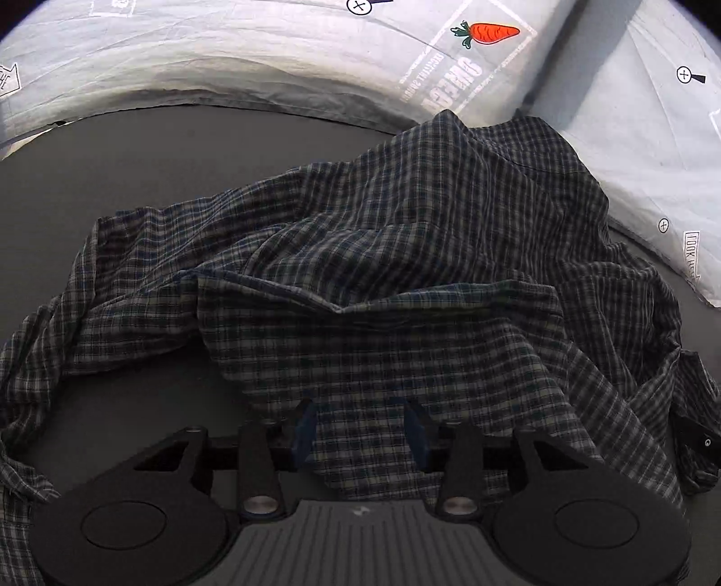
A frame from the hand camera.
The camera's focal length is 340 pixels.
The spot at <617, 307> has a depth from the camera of 22.8 cm.
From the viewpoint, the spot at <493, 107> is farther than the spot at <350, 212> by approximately 6.0 cm.
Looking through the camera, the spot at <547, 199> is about 25.5 cm away.
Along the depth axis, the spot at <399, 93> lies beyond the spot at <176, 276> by 14.9 cm.
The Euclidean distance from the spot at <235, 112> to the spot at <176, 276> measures 26.4 cm.
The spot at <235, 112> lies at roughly 31.2 cm from the camera.
